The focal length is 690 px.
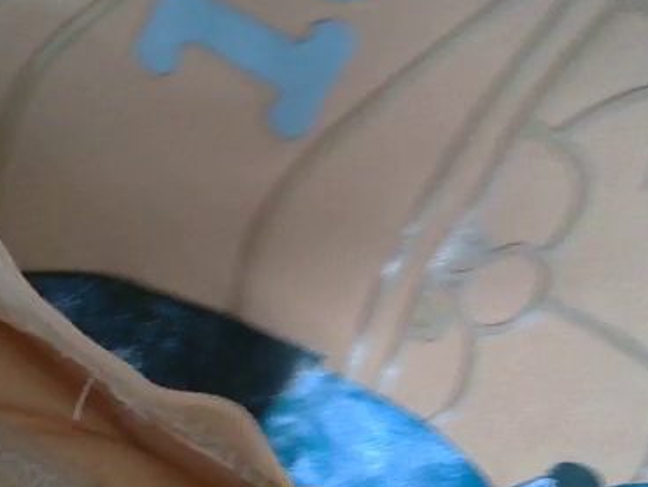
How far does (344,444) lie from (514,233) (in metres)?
0.050

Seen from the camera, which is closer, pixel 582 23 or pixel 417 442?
pixel 582 23

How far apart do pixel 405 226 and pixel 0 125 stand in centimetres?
6.5

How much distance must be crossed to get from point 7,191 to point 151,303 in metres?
0.029

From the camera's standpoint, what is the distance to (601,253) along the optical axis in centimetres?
11.9

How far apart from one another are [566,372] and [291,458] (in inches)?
2.10

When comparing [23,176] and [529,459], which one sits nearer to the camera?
[23,176]

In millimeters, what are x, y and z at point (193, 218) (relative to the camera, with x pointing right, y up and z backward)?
(-21, 4, -109)

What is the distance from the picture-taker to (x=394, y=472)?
0.132 m

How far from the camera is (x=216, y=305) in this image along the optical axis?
0.378 feet

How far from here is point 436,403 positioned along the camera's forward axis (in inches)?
5.01

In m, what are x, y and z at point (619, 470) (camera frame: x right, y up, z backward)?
(0.058, -0.045, -0.137)

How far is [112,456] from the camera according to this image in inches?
4.52

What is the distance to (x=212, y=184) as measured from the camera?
0.353 feet

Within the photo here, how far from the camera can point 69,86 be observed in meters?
0.100

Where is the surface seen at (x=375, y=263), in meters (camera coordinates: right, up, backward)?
(0.009, -0.003, -0.115)

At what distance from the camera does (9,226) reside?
107 millimetres

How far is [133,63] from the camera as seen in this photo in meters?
0.100

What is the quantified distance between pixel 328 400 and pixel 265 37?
0.064 meters

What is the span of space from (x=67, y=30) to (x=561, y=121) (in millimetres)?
75
